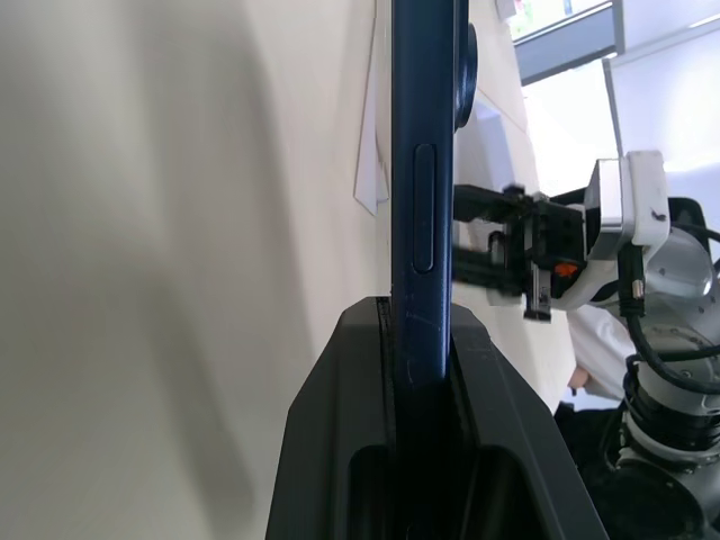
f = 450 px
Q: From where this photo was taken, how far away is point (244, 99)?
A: 17.5cm
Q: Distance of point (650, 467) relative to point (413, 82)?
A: 36.1cm
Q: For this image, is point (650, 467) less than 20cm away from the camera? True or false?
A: false
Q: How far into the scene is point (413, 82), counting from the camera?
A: 6.5cm
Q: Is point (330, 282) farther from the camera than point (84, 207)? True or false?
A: true
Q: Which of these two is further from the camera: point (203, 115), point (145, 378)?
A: point (203, 115)
